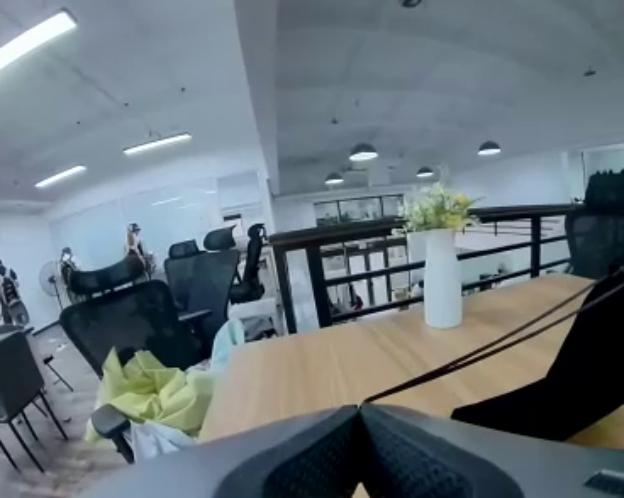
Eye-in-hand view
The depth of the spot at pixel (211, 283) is 1.67 m.
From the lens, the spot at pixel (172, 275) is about 2.53 m away.
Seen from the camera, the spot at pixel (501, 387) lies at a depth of 0.29 m.
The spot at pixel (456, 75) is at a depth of 3.54 m.
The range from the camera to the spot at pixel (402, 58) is 3.29 m.
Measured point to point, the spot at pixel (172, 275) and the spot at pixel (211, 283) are 1.15 m apart.
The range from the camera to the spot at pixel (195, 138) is 4.50 m.
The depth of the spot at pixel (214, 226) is 4.96 m.
